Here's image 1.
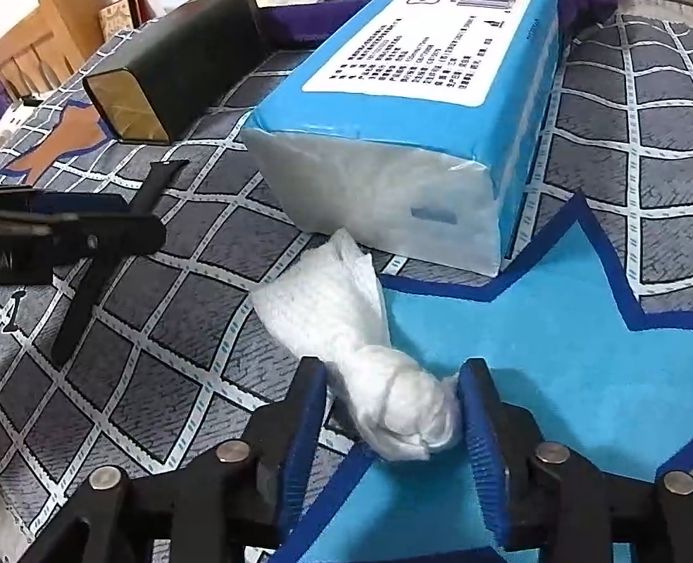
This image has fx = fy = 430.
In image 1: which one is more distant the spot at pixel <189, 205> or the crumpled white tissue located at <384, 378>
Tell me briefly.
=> The spot at pixel <189, 205>, I'd say.
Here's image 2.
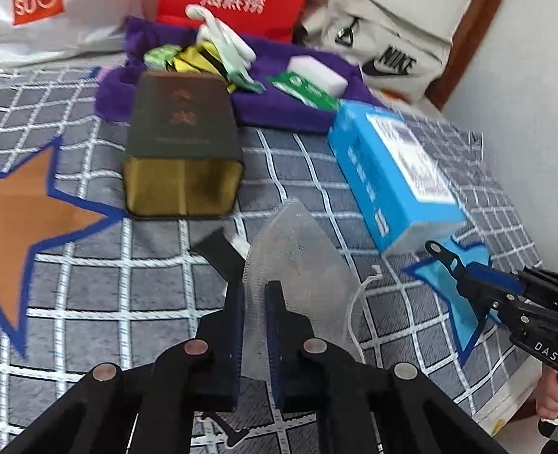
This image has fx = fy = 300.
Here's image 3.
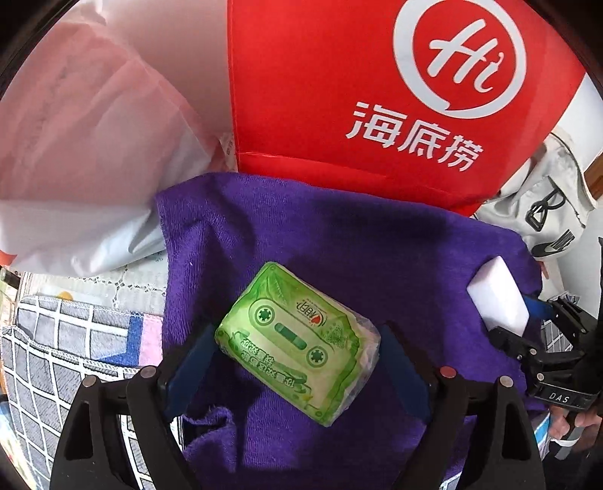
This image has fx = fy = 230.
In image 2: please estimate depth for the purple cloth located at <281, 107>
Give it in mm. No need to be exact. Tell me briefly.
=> Roughly 286 mm from the viewpoint.
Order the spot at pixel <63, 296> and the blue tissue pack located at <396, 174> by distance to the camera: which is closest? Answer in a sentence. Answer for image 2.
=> That would be the spot at pixel <63, 296>.
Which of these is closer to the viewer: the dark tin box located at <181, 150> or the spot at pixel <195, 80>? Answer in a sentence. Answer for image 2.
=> The closer one is the dark tin box located at <181, 150>.
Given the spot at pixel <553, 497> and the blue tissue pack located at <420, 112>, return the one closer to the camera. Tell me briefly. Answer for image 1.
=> The spot at pixel <553, 497>, I think.
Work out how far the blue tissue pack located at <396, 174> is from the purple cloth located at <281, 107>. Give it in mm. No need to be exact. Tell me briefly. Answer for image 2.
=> Somewhere around 134 mm.
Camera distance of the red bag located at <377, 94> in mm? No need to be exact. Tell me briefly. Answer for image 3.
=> 89 mm from the camera.
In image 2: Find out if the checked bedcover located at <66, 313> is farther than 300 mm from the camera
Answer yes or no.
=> no
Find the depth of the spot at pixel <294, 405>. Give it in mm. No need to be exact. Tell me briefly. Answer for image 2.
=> Somewhere near 70 mm.
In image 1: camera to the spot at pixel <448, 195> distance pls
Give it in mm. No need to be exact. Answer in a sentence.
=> It's 119 mm away.
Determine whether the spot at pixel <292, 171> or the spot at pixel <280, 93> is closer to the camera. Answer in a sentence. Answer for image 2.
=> The spot at pixel <292, 171> is closer to the camera.
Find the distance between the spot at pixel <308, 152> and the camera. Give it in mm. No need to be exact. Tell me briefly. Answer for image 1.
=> 133 mm from the camera.
